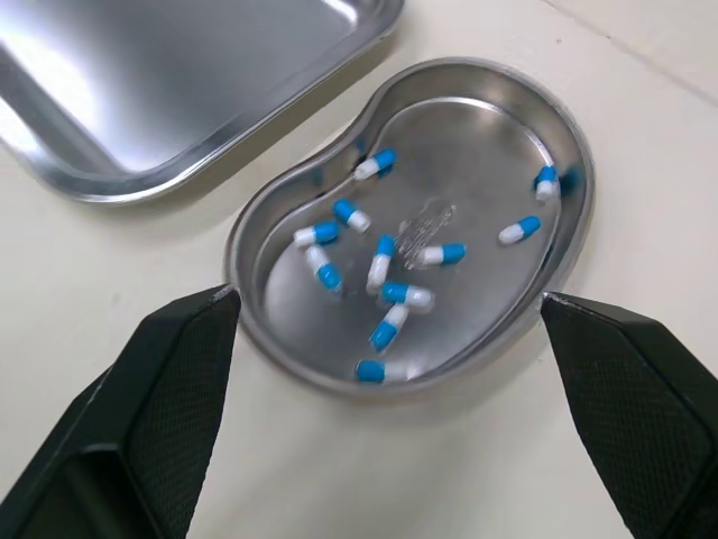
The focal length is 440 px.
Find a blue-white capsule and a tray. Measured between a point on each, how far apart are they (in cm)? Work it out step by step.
Blue-white capsule: pixel (519, 230), depth ≈ 19.6 cm
Tray: pixel (472, 129), depth ≈ 22.3 cm
Difference in the image plane ≈ 5.6 cm
Depth difference = 22.3 − 19.6 = 2.7 cm
Straight-line distance = √(difference in the image plane² + depth difference²) = √(5.6² + 2.7²) = 6.2 cm
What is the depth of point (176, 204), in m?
0.20
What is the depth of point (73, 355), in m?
0.17
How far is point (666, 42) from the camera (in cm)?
26.4
